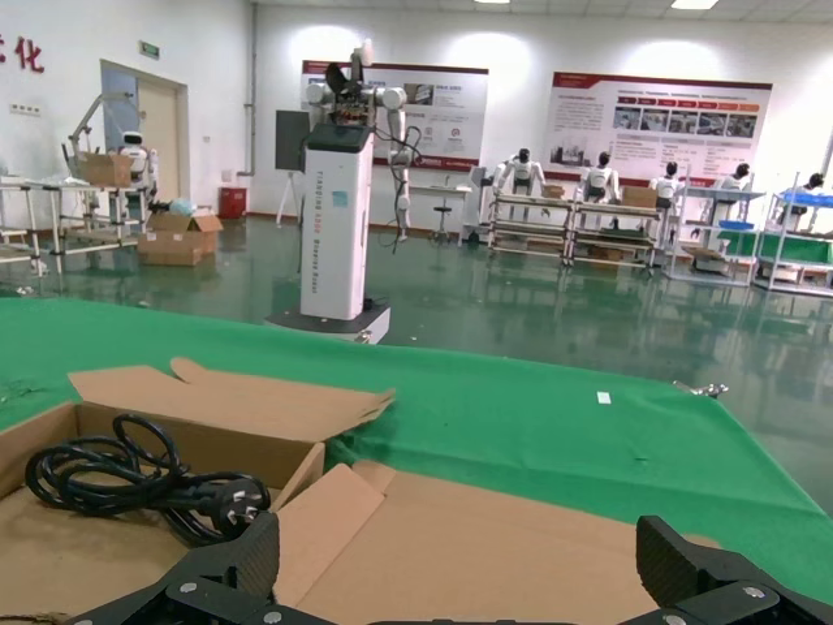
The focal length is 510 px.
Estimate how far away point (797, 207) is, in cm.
510.1
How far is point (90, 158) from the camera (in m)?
4.68
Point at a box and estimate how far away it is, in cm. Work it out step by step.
Position in the image: (102, 169)
Endpoints: (80, 169), (129, 171)
Apparent size = √((129 - 80)² + (171 - 169)²) = 49 px
Real size ≈ 43.0 cm
Depth = focal length × real size / apparent size = 510 × 43.0 / 49 = 447.6 cm
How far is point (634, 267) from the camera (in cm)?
585.8
